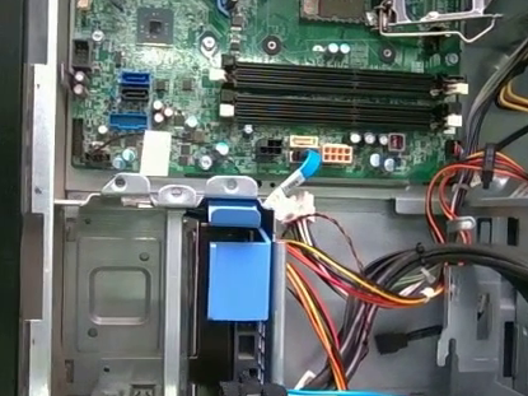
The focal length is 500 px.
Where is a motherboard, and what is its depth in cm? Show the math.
Pixel: (230, 50)
Opposite edges: (71, 33), (459, 42)
Size in pixels = √((459 − 71)² + (42 − 33)²) = 388 px
Physical size ≈ 24.2 cm
Depth = focal length × physical size ÷ size in pixels = 500 × 24.2 ÷ 388 = 31.2 cm
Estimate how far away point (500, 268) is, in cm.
25.2
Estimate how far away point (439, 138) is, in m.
0.322
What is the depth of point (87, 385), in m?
0.311
